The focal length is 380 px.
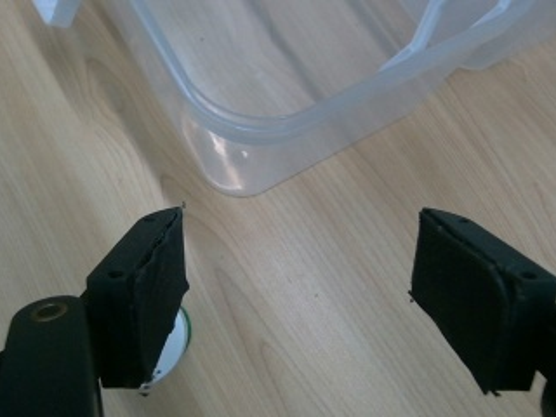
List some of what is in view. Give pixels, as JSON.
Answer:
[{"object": "jar", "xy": [172, 344]}]

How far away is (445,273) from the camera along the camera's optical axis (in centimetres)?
8.7

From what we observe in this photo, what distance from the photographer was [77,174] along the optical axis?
0.226 meters

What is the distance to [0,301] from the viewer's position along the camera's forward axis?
20.1cm

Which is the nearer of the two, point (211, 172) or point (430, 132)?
point (211, 172)

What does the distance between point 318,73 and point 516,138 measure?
15.7 cm

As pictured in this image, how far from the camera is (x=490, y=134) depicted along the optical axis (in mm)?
284

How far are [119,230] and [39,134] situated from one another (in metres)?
0.080

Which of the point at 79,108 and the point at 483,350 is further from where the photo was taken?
the point at 79,108

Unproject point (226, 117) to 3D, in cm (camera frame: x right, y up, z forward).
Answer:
(-1.9, 3.4, 14.1)

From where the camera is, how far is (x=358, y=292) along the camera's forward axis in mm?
234

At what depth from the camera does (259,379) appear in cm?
21.1

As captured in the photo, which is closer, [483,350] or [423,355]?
[483,350]

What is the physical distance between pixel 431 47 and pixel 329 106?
58 millimetres

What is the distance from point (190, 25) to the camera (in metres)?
0.267

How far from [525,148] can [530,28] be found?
9.2 cm

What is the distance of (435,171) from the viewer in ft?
0.876

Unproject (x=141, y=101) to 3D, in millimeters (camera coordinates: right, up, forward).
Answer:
(-90, 70, 246)
